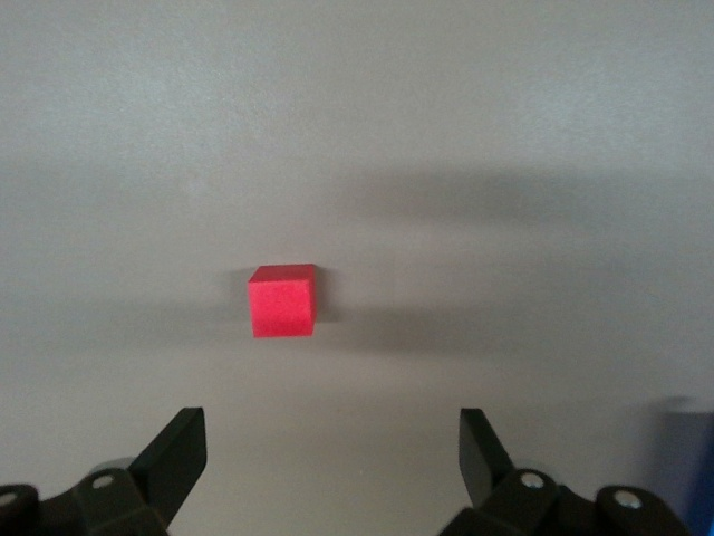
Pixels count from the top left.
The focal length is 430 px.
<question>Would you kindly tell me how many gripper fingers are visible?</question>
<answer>Two gripper fingers</answer>
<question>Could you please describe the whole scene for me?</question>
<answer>A red cube rests on a plain grey surface, with soft shadows stretching across it. Two black gripper fingers reach in from the bottom of the view, and part of something dark blue shows at the lower right edge.</answer>
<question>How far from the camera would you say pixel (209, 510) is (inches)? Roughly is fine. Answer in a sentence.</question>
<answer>The z-distance from the camera to pixel (209, 510) is 12 inches.</answer>
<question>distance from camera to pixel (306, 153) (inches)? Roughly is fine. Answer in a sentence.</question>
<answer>Looking through the camera, pixel (306, 153) is about 9 inches away.</answer>
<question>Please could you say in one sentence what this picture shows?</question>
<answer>The picture shows a red block on a grey surface, seen from above a pair of open black gripper fingers.</answer>
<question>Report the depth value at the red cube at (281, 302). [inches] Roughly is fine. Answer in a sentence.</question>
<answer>The distance from the camera to the red cube at (281, 302) is 9 inches.</answer>
